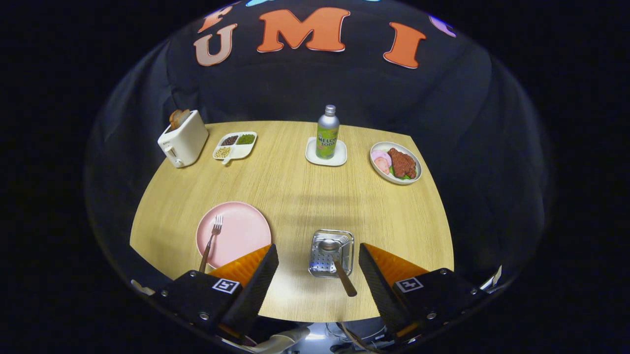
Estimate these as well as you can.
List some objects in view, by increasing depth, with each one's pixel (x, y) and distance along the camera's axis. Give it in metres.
- metal tray: [321, 265], 0.296 m
- spoon with wooden handle: [326, 246], 0.318 m
- silver fork: [216, 229], 0.330 m
- pink plate: [245, 230], 0.343 m
- green bottle: [328, 129], 0.393 m
- brown meat: [403, 164], 0.466 m
- white divided dish: [236, 151], 0.493 m
- white divided dish: [339, 157], 0.506 m

